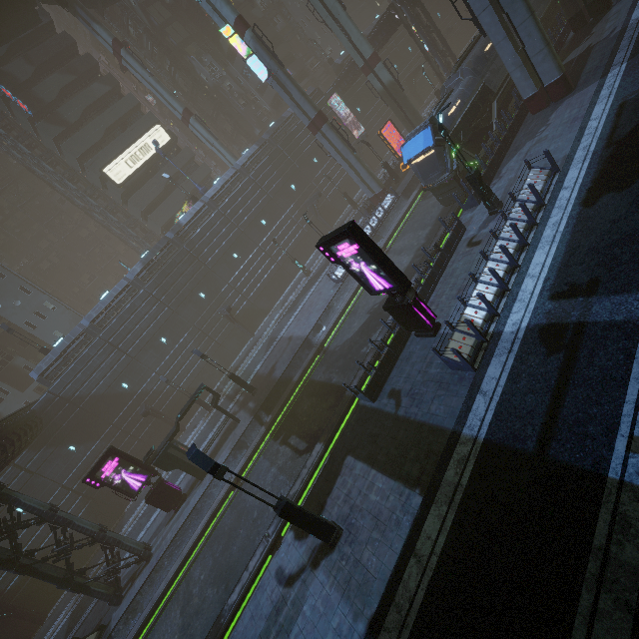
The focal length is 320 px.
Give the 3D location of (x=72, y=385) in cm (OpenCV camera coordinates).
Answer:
(-2251, 605, 2911)

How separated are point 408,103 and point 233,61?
34.1 meters

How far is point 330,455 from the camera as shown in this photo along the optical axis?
13539 mm

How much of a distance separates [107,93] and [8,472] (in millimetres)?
45375

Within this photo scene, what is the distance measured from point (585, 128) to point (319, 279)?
21.5 metres

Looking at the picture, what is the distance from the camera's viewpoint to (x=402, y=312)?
13.2 meters

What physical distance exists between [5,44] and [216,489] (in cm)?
5503

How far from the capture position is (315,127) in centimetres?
2959

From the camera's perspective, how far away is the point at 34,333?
3900 cm

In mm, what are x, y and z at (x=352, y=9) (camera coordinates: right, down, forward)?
(6494, -60190, 62031)

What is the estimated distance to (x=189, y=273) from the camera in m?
34.4

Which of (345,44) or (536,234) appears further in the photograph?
(345,44)

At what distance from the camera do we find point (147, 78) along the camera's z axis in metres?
36.6

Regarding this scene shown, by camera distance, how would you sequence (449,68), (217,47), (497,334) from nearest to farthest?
1. (497,334)
2. (449,68)
3. (217,47)

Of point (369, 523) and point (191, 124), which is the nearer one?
point (369, 523)

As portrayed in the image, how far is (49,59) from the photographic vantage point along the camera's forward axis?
129 feet

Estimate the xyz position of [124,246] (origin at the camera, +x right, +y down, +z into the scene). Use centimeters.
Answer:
(-4093, -1539, 6700)

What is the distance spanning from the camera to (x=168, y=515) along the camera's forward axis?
72.4ft

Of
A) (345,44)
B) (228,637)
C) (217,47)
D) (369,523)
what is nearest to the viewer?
(369,523)

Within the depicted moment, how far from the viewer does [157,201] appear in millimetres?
45188

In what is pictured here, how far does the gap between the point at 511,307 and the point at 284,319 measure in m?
23.2

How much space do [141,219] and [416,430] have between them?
159 ft

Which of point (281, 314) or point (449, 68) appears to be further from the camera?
point (449, 68)
